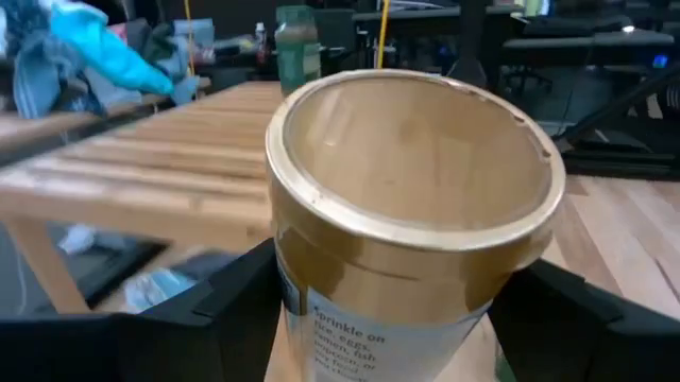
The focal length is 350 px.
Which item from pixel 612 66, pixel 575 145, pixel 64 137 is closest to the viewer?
pixel 575 145

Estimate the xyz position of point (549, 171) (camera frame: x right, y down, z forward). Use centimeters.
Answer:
(4.6, -0.5, 7.5)

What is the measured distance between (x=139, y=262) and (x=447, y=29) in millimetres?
960

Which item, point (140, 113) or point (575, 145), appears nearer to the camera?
point (575, 145)

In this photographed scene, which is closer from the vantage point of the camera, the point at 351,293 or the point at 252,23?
the point at 351,293

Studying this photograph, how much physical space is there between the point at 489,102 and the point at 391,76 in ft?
0.09

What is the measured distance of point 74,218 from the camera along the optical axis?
0.799 feet

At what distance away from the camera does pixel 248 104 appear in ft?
1.53

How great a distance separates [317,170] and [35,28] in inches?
51.69

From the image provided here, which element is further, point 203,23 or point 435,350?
point 203,23

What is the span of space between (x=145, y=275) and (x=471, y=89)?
15.41 inches

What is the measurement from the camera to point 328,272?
67mm

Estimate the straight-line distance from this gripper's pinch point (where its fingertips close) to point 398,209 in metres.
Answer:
0.02

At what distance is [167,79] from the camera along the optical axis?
1186mm

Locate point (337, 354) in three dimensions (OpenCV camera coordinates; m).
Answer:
(-0.001, 0.039, 0.084)

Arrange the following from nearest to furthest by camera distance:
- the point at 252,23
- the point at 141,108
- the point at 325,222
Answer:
the point at 325,222 → the point at 141,108 → the point at 252,23

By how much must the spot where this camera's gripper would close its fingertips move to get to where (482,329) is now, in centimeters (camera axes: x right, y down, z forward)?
(12.7, 11.4, 22.5)

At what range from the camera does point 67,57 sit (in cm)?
94.1

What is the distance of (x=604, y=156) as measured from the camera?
2.067 feet

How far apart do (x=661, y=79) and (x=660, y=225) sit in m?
0.22

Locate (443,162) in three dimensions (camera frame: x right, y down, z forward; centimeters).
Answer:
(3.0, -0.9, 10.2)

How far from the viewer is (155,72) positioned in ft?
3.73

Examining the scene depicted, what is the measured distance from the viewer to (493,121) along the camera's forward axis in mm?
93

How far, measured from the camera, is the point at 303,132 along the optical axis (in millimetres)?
85

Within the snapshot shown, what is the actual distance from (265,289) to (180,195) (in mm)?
176

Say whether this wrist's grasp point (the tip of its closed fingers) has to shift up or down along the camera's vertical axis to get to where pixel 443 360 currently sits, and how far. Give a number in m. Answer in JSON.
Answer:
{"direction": "down", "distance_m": 0.023}

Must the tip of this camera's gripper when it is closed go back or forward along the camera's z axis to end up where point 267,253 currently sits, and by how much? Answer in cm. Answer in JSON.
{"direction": "back", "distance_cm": 2.0}
